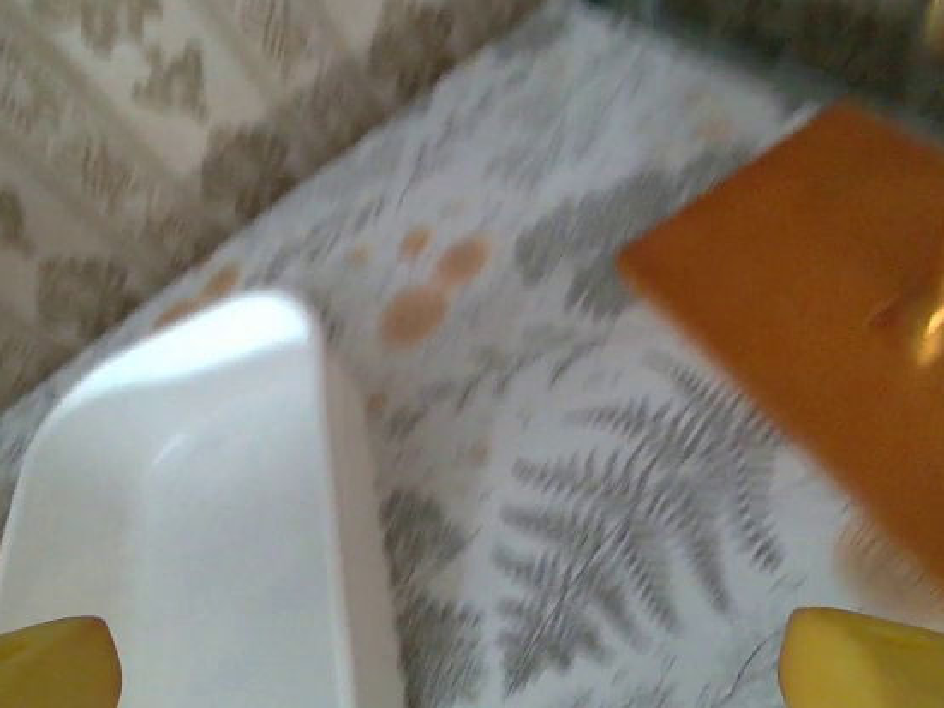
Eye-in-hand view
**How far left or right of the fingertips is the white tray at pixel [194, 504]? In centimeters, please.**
left by 12.7 centimeters

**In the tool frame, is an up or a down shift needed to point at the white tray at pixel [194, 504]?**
down

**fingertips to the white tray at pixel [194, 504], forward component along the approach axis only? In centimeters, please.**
21.9 centimeters

